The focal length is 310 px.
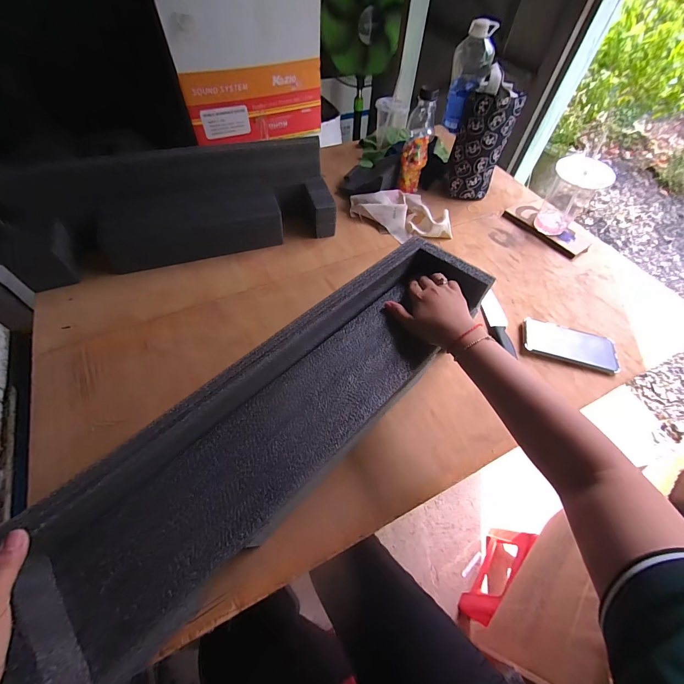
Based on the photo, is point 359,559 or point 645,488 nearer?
point 645,488

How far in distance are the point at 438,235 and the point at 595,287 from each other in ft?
1.175

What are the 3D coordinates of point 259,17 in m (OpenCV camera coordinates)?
(-0.245, -0.961, 0.928)

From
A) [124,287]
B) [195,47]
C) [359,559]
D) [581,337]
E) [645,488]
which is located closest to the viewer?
[645,488]

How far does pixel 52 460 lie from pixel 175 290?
0.350 meters

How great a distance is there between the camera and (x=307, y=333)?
16.32 inches

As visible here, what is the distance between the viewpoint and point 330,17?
1197 mm

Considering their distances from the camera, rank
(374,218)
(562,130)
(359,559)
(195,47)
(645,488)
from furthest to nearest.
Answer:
(562,130)
(195,47)
(374,218)
(359,559)
(645,488)

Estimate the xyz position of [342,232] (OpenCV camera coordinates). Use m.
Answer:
(0.002, -0.264, 0.755)

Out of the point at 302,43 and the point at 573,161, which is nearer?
the point at 573,161

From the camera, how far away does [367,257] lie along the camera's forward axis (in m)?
0.709

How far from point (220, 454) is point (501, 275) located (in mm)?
653

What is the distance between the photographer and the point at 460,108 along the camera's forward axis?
76.7cm

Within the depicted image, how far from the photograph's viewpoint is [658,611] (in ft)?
0.614

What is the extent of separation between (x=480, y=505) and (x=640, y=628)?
1.078 m

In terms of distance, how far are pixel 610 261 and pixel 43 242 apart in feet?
3.887

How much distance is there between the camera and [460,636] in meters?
0.452

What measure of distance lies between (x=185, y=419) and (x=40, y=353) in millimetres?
419

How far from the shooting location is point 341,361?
0.439m

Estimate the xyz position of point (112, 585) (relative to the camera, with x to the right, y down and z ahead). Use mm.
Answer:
(-218, 232, 298)

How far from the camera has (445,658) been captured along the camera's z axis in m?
0.434

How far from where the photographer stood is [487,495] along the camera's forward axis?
1127mm

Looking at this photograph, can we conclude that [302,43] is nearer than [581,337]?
No
